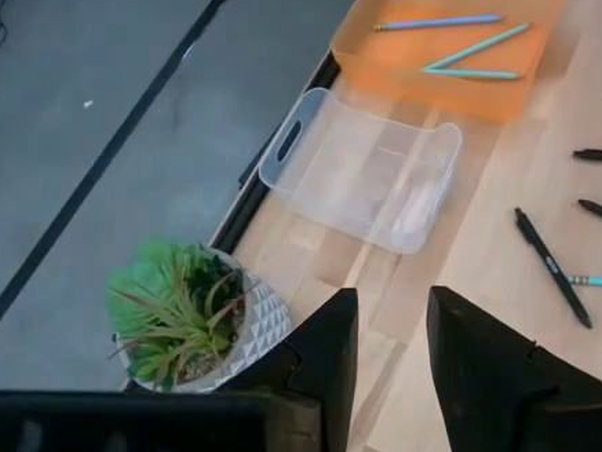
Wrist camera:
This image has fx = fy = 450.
The real-world distance between pixel column 495, row 156 and pixel column 234, row 342 is approximately 37 cm.
The camera is separated from pixel column 495, row 156 by 52 cm.
Judging by eye, pixel column 13, row 419 is 4 cm from the camera.
Between pixel column 234, row 342 and pixel column 97, row 274, the one closer to the camera is pixel column 234, row 342.
Comparing how far pixel column 336, row 203 and pixel column 98, row 258 are from the camera, the nearer is pixel column 336, row 203.
Pixel column 203, row 196 is at a depth of 167 cm.
A straight line from pixel column 13, row 419 to pixel column 97, row 274 would be 177 cm long.
